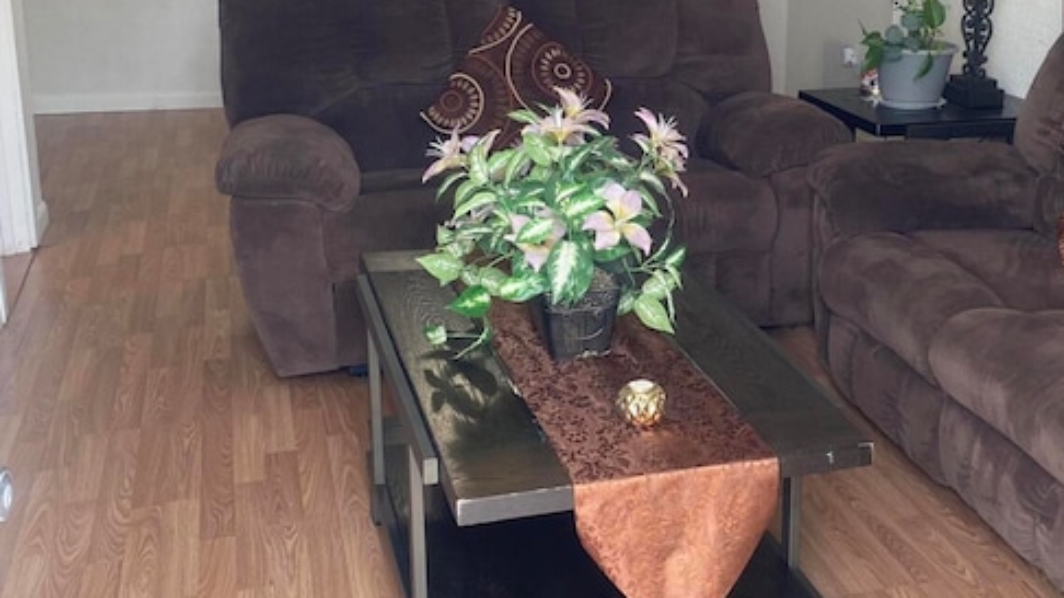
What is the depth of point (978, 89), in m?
4.262
